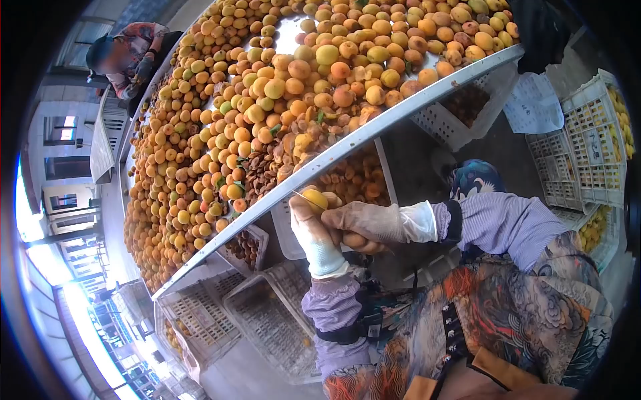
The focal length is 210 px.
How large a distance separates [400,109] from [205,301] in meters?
1.002

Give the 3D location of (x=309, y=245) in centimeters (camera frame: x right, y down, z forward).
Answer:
(-2.9, 5.8, 29.2)

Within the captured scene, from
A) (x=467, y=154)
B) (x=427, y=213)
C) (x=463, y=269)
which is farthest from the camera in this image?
(x=467, y=154)

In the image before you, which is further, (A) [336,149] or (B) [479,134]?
(B) [479,134]

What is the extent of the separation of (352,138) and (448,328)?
338 millimetres

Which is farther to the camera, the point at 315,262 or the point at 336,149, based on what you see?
the point at 336,149

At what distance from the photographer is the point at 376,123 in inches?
12.33

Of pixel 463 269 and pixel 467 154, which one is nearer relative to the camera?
pixel 463 269

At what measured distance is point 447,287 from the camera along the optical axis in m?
0.310

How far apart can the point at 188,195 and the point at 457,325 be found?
730mm

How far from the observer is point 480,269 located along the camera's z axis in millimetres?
293

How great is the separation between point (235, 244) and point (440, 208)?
3.240ft

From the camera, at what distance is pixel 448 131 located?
535mm

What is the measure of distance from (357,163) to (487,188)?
1.655ft

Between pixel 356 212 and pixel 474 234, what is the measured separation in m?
0.174

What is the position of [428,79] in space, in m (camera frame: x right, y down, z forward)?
(0.180, -0.228, 0.287)

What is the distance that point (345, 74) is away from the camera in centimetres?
33.3

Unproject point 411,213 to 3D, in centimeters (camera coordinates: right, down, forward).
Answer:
(11.2, 1.2, 26.6)

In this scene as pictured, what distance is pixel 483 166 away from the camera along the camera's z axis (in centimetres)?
27.0

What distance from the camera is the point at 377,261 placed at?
76.9 cm

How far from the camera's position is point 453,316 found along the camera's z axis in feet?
0.768

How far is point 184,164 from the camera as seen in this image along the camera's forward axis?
0.550 meters

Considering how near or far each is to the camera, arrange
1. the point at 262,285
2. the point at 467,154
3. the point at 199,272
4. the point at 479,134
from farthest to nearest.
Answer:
the point at 199,272
the point at 262,285
the point at 467,154
the point at 479,134
